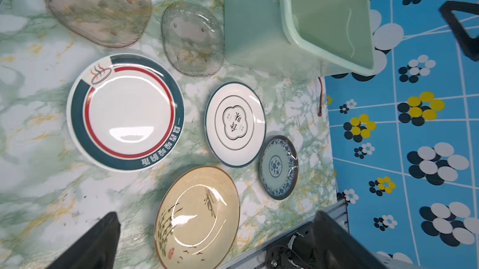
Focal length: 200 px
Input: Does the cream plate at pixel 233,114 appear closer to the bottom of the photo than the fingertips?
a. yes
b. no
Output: b
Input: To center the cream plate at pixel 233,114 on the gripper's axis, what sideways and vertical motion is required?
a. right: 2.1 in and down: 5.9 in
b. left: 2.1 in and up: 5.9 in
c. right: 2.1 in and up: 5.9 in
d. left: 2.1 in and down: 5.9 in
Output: a
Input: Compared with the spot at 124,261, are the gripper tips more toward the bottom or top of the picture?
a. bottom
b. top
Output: b
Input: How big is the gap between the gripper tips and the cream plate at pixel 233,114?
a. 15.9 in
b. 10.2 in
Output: a
